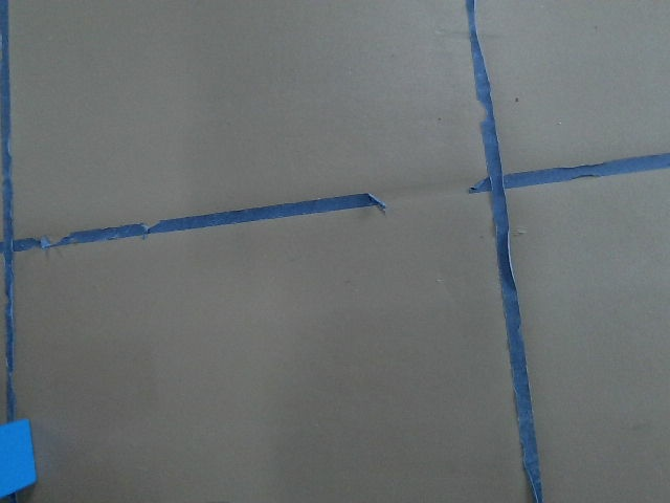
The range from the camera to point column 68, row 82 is 0.411 metres.
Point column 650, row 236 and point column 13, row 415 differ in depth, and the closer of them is point column 650, row 236.
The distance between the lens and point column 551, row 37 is 0.343 metres.
